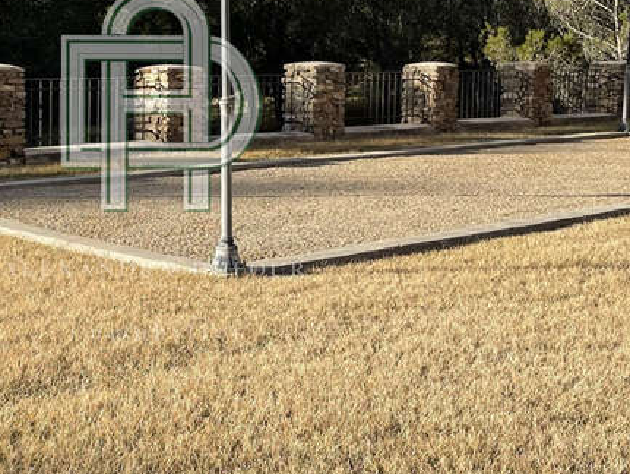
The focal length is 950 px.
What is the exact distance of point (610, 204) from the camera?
9994mm

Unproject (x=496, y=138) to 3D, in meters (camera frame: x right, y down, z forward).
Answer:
(3.29, -1.87, 18.23)

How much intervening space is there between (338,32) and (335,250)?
1918 centimetres

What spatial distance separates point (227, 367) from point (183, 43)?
12.0m

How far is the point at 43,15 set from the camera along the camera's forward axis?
22565 millimetres

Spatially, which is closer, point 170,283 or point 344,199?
point 170,283

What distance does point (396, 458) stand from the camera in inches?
142

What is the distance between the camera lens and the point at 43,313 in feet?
17.3

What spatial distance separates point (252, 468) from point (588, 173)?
34.2 feet

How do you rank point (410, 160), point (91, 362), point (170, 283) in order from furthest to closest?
point (410, 160) → point (170, 283) → point (91, 362)

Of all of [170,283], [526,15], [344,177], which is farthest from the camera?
[526,15]

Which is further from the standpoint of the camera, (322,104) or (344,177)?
(322,104)

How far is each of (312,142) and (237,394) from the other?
12.5 meters

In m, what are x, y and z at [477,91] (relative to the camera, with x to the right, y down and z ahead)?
(3.64, -3.37, 22.34)

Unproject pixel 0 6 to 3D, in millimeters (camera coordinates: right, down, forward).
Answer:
(-8348, -6139, 23958)

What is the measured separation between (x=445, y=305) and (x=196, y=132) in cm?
966

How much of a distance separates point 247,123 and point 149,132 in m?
2.28

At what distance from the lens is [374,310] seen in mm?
5635

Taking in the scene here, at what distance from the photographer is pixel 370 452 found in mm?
3649

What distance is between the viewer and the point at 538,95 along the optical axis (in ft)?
69.6

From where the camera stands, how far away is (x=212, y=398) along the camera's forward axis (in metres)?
4.09

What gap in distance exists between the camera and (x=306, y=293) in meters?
6.01

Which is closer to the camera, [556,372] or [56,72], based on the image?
[556,372]
